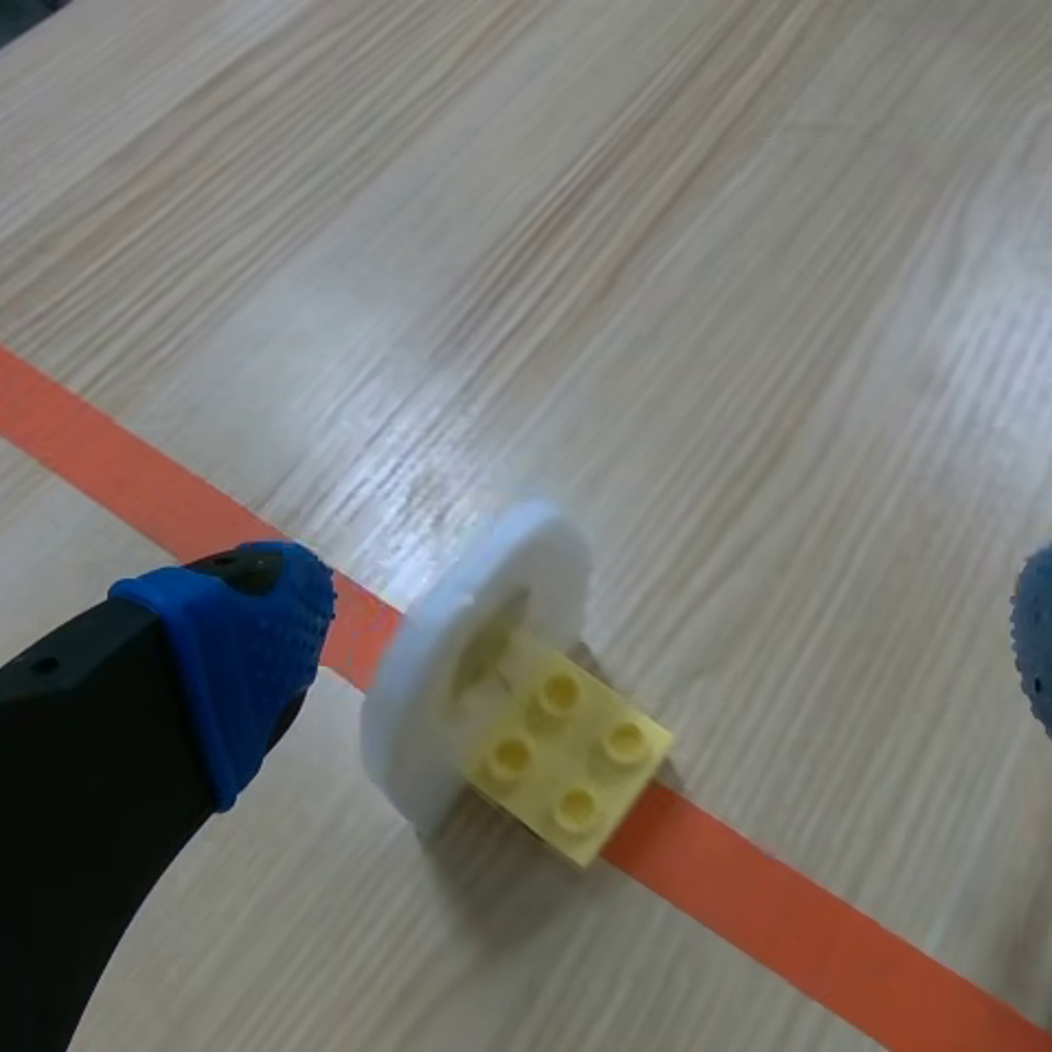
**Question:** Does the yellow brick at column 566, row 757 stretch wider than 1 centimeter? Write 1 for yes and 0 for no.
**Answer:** 1

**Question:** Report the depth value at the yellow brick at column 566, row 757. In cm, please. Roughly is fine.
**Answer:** 18 centimeters.

